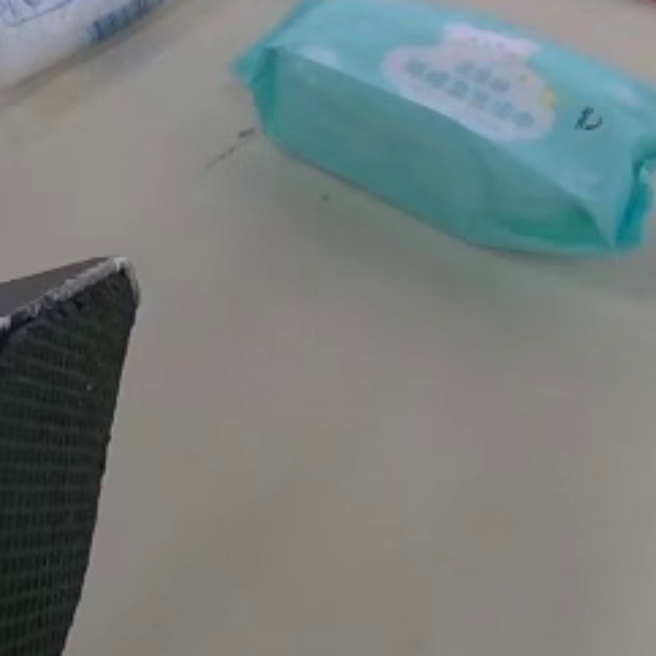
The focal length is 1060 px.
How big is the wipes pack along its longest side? Roughly 94mm at its longest.
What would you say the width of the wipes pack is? Around 50mm across.
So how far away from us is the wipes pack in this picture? That's 229mm.
